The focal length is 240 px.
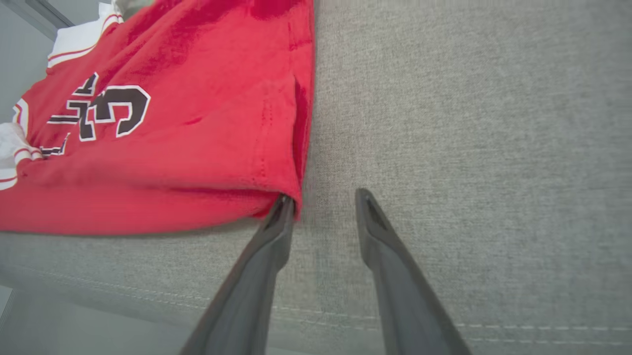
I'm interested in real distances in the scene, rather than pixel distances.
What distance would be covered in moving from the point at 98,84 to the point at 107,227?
5.61 inches

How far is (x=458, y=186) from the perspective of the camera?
10.7 centimetres

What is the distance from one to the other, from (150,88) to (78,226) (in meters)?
0.125

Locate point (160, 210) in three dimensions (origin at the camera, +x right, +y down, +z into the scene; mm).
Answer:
(-104, 23, 162)

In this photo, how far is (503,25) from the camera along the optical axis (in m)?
0.122

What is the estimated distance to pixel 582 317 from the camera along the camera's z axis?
8.5 cm

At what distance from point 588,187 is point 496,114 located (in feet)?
0.147

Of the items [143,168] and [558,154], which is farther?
[143,168]

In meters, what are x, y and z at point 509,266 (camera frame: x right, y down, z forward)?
(0.077, 0.037, 0.096)

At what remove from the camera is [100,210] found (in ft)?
0.595

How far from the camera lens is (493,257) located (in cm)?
9.8

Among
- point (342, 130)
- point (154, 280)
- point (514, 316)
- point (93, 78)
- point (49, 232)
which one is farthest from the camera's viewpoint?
point (93, 78)

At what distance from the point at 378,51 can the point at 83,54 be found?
340mm

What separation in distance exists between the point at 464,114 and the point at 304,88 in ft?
0.275

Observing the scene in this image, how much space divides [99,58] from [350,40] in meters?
0.266

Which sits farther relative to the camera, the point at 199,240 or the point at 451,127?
the point at 199,240

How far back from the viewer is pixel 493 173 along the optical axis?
0.341ft

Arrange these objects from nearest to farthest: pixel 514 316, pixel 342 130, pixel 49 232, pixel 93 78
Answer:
1. pixel 514 316
2. pixel 342 130
3. pixel 49 232
4. pixel 93 78

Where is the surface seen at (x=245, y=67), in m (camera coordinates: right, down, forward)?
(-0.051, -0.078, 0.176)

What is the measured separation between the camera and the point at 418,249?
10.7 cm

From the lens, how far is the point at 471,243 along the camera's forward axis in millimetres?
101

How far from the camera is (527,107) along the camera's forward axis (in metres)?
0.106

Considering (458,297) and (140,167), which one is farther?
(140,167)
